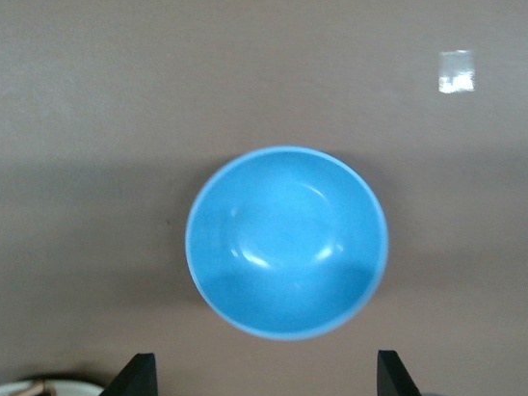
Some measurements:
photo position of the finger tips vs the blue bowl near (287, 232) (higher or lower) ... Lower
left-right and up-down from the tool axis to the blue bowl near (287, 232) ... Right 7 mm / up 39 mm
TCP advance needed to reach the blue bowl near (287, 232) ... 134 mm
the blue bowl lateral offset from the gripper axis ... Right 7 mm
